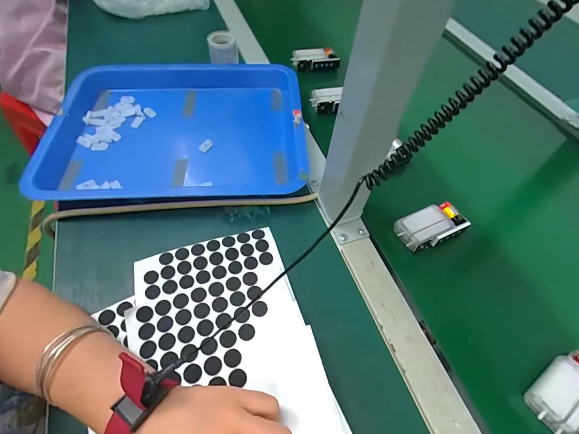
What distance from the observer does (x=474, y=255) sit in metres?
0.714

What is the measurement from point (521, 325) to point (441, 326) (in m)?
0.167

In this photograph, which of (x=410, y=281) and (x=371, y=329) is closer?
(x=371, y=329)

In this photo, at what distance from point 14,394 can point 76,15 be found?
0.861 m

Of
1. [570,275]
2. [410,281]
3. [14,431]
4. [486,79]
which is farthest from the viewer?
[410,281]

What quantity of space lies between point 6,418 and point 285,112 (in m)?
0.483

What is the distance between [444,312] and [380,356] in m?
0.576

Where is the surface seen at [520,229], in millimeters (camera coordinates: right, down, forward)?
(478, 25, 653)

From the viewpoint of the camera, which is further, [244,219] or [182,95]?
[182,95]

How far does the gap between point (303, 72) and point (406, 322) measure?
18.02 inches

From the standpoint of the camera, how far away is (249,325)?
0.935ft

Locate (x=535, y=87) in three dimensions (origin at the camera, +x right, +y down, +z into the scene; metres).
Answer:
(0.386, -0.203, 0.495)

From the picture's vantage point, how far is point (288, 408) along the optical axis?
0.251 metres

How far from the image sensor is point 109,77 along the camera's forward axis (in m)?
0.517

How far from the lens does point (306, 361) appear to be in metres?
0.269

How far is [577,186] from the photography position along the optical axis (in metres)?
0.573

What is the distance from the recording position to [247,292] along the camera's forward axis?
12.11 inches

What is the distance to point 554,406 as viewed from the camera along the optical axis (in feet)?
0.868

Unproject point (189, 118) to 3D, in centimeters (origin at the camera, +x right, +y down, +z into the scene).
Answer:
(-16.8, -16.6, 52.9)

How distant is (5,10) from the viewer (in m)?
0.726

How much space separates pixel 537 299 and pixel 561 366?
1.589 feet

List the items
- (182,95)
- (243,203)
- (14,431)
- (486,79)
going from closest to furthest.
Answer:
1. (486,79)
2. (14,431)
3. (243,203)
4. (182,95)

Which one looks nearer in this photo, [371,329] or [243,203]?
[371,329]
